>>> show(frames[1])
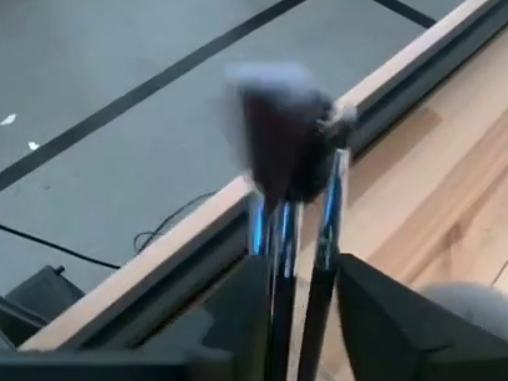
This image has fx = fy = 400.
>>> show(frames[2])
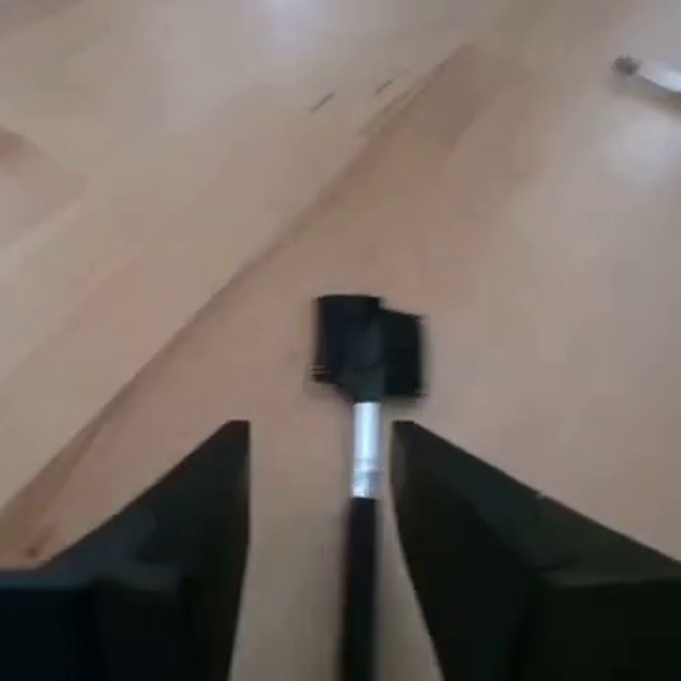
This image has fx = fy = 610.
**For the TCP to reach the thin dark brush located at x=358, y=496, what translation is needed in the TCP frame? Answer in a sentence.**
It needs 0.3 inches right, 0.5 inches down and 0.2 inches forward.

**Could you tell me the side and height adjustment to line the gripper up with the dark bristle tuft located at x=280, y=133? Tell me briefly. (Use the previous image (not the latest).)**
0.3 inches left and 1.6 inches up, then it's aligned.

